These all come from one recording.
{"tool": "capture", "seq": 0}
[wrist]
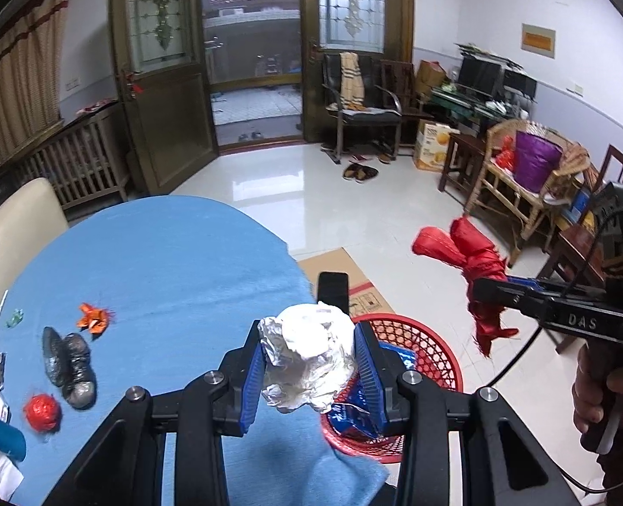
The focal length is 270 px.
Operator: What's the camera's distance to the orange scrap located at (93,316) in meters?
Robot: Approximately 0.318 m.
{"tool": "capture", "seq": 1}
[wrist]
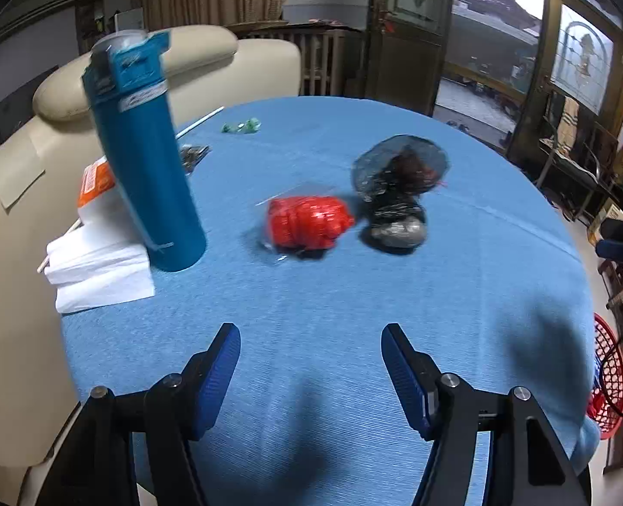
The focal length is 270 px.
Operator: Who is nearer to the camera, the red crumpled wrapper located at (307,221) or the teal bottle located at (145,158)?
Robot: The teal bottle is closer.
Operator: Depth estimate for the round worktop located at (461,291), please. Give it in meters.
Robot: 0.237 m or so.
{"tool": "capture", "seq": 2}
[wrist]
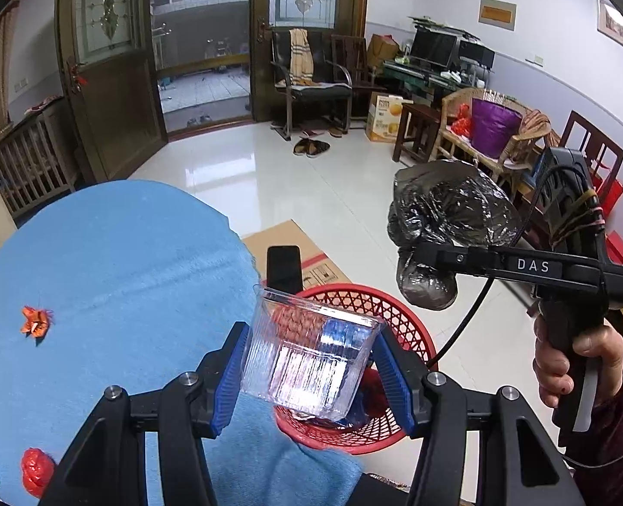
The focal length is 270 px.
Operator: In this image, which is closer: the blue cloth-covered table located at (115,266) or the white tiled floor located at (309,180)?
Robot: The blue cloth-covered table is closest.
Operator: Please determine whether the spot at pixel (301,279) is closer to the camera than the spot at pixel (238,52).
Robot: yes
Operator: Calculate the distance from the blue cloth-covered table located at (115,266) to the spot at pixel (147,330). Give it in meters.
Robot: Somewhere around 0.145 m.
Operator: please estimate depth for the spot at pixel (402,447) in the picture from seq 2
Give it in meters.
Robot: It's roughly 0.630 m from the lens.
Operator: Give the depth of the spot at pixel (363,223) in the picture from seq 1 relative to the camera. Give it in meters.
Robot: Estimated at 0.298 m.
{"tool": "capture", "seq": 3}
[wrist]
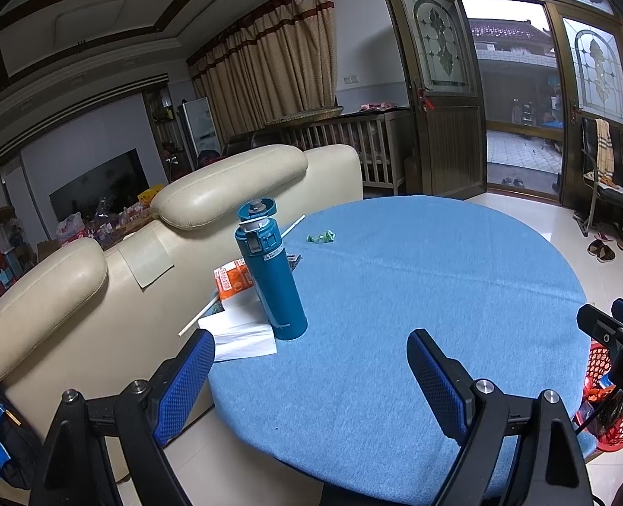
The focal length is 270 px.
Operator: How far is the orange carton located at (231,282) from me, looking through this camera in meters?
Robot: About 0.504 m from the camera.
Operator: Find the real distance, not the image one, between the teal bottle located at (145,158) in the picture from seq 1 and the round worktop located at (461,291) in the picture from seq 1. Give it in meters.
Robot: Around 0.305 m, point to point.
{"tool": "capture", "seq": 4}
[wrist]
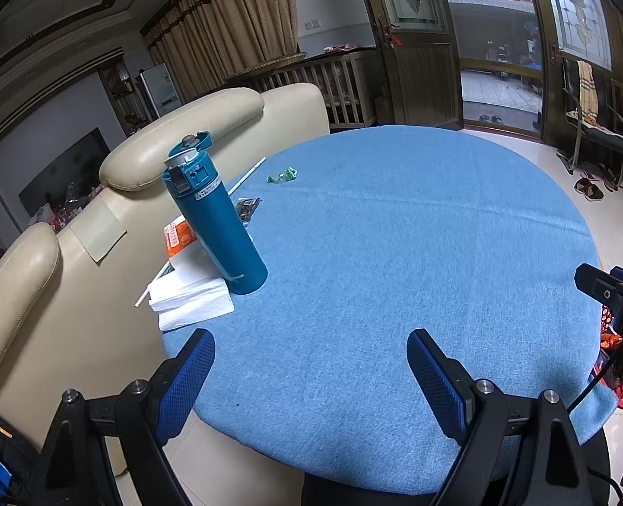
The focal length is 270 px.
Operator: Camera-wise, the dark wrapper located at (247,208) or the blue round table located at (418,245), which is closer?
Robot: The blue round table is the nearer one.
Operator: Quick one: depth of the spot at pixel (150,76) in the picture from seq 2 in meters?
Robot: Approximately 1.568 m.
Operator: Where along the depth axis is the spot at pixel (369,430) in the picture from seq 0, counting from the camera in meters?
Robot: Its depth is about 0.346 m.
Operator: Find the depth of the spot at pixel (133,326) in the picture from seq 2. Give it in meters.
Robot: The spot at pixel (133,326) in the picture from seq 2 sits about 0.268 m away.
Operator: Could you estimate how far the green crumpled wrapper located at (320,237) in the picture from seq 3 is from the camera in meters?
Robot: Close to 0.733 m.
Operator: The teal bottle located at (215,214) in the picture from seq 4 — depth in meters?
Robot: Close to 0.300 m.
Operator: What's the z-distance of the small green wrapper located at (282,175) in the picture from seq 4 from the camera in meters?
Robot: 0.627 m from the camera.
